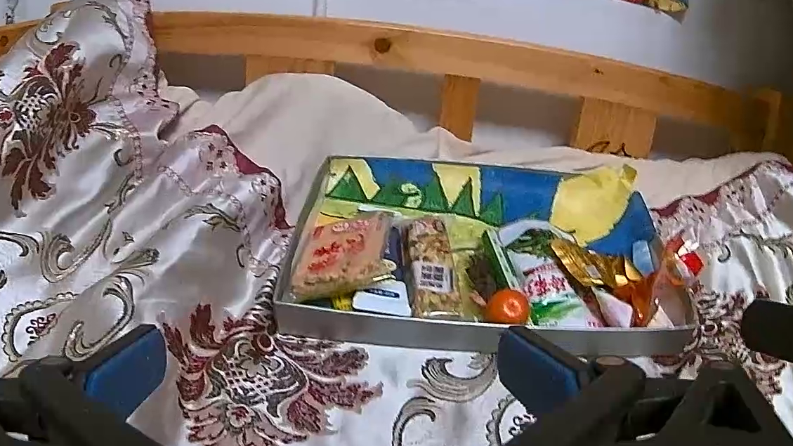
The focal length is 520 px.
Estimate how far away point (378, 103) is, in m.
0.636
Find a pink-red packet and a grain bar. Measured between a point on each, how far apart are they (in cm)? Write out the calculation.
Pink-red packet: at (340, 254), depth ≈ 42.8 cm
Grain bar: at (431, 268), depth ≈ 42.4 cm
Gap in the image plane ≈ 7.7 cm
Depth gap = 42.8 - 42.4 = 0.4 cm
Total distance = √(gap in the image plane² + depth gap²) = √(7.7² + 0.4²) = 7.7 cm
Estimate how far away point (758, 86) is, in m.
0.608
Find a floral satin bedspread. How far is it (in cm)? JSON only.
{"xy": [13, 223], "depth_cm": 37.9}
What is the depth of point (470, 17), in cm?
66.7
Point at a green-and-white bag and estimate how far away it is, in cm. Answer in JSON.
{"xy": [558, 289], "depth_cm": 41.1}
